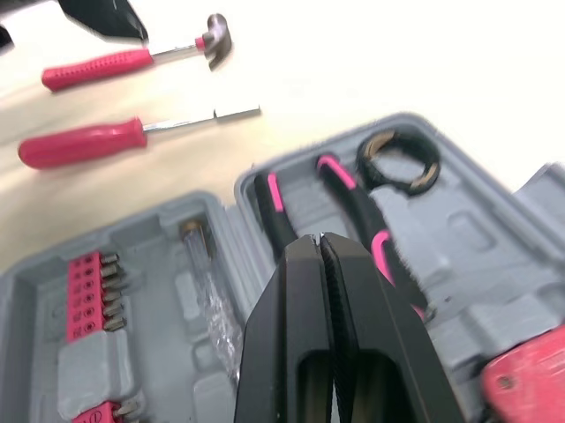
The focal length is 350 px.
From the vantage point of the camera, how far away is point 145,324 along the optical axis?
162mm

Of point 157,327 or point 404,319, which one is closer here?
point 404,319

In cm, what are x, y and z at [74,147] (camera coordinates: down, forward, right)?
(-4.7, 25.0, -15.2)

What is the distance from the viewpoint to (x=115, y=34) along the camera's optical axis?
152mm

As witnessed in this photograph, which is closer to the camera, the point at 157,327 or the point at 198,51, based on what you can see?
the point at 157,327

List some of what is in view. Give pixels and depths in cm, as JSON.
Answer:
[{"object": "pink-handled hammer", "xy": [132, 58], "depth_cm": 32.7}, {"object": "pink screwdriver", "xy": [88, 142], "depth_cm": 25.0}]

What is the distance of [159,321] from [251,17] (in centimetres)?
33.9

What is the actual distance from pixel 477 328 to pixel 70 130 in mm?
281

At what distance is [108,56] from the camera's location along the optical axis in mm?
329

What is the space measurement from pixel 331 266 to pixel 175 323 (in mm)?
110

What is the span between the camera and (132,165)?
25.2cm

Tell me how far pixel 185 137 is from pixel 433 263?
193 millimetres

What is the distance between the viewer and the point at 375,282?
0.229 feet

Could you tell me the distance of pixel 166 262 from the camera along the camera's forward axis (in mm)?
184

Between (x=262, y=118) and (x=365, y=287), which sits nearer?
(x=365, y=287)

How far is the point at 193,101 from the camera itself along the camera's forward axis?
290mm

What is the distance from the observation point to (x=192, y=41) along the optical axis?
0.36 meters

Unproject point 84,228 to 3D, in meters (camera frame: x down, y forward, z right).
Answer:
(0.010, 0.220, -0.128)
